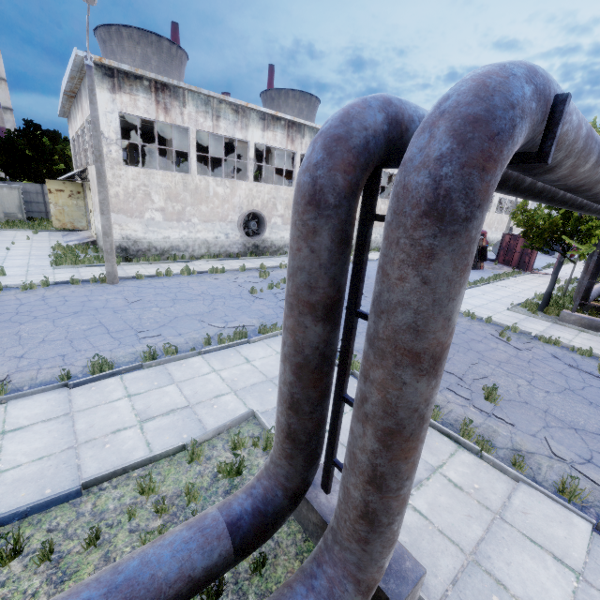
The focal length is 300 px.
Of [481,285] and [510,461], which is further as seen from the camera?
[481,285]

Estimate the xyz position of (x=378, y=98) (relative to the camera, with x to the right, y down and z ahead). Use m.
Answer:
(0.66, -1.69, 2.52)

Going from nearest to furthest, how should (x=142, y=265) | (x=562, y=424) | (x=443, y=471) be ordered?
(x=443, y=471) < (x=562, y=424) < (x=142, y=265)

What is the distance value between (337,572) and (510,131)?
347cm

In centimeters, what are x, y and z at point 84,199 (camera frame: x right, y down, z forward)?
(-1822, -853, 2541)

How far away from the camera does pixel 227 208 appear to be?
20.9 m

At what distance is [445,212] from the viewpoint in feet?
5.45

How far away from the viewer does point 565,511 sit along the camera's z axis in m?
4.78

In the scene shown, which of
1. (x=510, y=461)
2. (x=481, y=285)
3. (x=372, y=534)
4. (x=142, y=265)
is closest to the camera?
(x=372, y=534)

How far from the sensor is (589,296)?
45.9ft

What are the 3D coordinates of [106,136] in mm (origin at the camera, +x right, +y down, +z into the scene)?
(-10123, -8555, 15688)

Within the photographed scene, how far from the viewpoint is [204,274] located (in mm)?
17078

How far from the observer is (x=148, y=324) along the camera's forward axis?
399 inches

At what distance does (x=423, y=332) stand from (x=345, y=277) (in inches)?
40.0

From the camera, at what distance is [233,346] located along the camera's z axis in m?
9.19

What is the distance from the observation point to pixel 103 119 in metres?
15.4

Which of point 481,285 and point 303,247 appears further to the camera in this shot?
point 481,285

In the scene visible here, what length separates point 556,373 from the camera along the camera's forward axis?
939 centimetres

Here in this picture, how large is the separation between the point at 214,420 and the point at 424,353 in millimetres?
5360

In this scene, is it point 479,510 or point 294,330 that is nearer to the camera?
point 294,330

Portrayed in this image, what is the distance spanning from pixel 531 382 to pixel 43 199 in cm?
4318

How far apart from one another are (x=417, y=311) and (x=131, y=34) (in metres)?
114

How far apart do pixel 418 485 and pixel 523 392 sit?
16.9 feet
